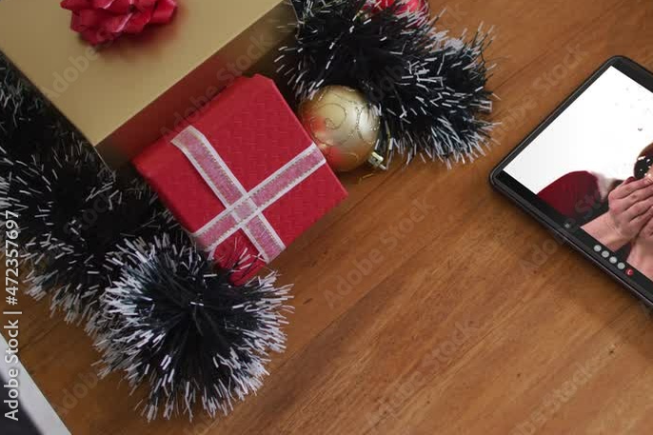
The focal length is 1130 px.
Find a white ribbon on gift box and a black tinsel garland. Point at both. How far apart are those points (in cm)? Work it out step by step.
White ribbon on gift box: pixel (243, 198), depth ≈ 81.0 cm
Black tinsel garland: pixel (187, 329), depth ≈ 78.5 cm
Gap in the image plane ≈ 9.7 cm
Depth gap = 81.0 − 78.5 = 2.5 cm
Distance = √(gap in the image plane² + depth gap²) = √(9.7² + 2.5²) = 10.0 cm
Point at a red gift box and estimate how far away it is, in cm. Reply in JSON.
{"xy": [242, 176], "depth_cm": 80.7}
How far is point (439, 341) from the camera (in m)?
0.83
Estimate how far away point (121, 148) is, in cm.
78.7
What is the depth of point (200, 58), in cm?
78.7
